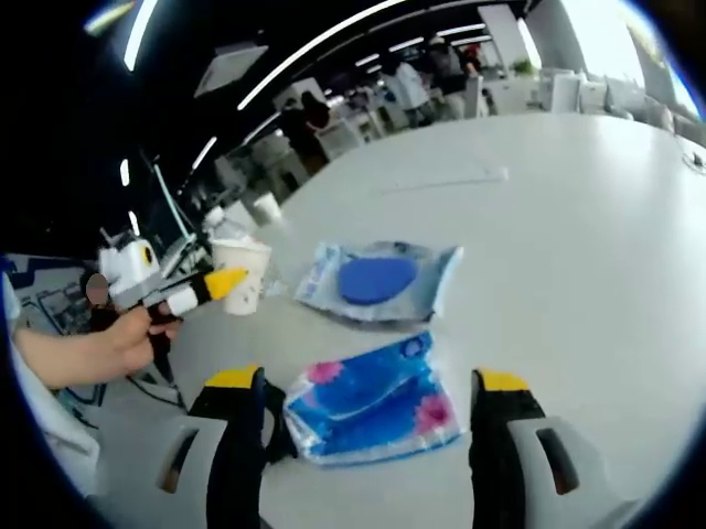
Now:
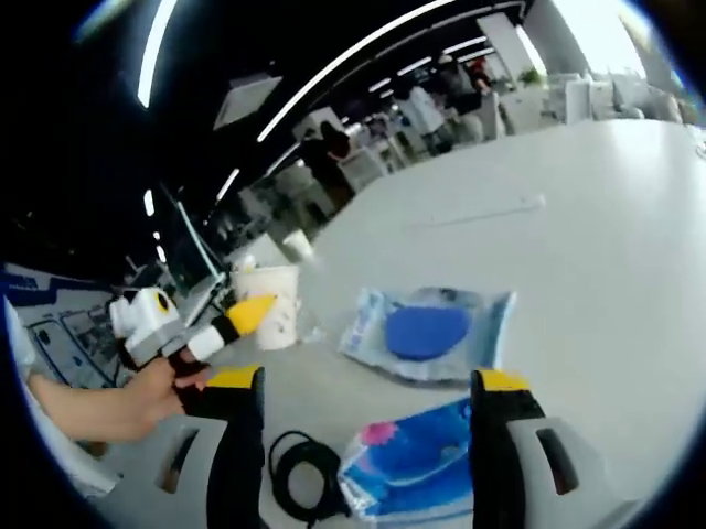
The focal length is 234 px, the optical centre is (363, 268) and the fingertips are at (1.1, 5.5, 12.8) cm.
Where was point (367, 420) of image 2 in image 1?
[315, 359]
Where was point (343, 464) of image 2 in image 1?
[288, 398]
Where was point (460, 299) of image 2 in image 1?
[410, 251]
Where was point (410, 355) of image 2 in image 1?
[359, 299]
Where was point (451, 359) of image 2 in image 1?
[396, 303]
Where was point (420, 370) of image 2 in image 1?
[366, 312]
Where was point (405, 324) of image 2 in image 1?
[357, 273]
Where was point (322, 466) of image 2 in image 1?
[274, 408]
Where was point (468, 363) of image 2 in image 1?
[411, 305]
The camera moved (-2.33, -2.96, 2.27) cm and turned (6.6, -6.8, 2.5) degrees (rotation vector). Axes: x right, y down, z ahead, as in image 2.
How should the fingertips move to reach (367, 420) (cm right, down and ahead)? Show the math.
Match in image 1: (315, 359)
Lens distortion: too large to triangulate
Depth by eye ≈ 21.3 cm
Right of the camera ≈ 0.4 cm
Down from the camera ≈ 16.3 cm
From the fingertips = (right, down, depth) - fingertips = (0.4, 16.3, 21.3) - (1.1, 5.5, 12.8) = (-0.7, 10.8, 8.5) cm
Between the fingers? no
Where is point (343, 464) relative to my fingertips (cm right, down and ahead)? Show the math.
Match in image 1: (288, 398)
Lens distortion: too large to triangulate
Depth by eye ≈ 14.9 cm
Right of the camera ≈ -1.7 cm
Down from the camera ≈ 17.0 cm
From the fingertips = (right, down, depth) - fingertips = (-1.7, 17.0, 14.9) - (1.1, 5.5, 12.8) = (-2.8, 11.5, 2.1) cm
Between the fingers? no
